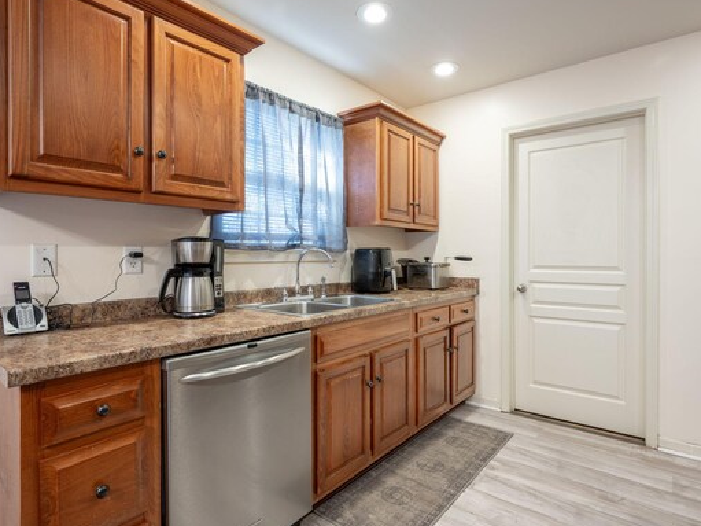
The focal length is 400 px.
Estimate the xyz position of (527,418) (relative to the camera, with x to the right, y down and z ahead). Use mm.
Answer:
(1343, 1174, 3078)

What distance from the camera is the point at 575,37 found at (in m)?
2.47

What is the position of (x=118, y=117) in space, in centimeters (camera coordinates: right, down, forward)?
(-86, -54, 150)

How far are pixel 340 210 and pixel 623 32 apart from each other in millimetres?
2047

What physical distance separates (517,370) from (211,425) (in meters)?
2.57

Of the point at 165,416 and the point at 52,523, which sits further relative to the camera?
the point at 165,416

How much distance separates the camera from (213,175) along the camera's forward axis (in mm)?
1796

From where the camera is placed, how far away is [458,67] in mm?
2864

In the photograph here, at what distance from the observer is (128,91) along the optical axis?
5.00 ft

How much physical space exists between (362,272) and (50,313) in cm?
181

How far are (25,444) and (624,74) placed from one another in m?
3.52

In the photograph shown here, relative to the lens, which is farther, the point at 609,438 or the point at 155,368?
the point at 609,438

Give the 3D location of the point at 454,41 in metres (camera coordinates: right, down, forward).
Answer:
(0.65, -1.39, 2.51)

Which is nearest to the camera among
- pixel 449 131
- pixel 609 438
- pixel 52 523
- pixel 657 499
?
pixel 52 523

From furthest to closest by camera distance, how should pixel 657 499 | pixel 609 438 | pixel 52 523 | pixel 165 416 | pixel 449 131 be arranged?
pixel 449 131
pixel 609 438
pixel 657 499
pixel 165 416
pixel 52 523

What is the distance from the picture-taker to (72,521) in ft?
3.63

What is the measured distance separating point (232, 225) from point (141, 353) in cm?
106

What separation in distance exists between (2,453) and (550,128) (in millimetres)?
3425

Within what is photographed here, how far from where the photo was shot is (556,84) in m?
2.91

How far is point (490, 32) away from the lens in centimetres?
240

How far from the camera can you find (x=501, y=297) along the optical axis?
10.4 ft

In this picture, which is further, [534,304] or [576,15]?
[534,304]

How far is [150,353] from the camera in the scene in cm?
124
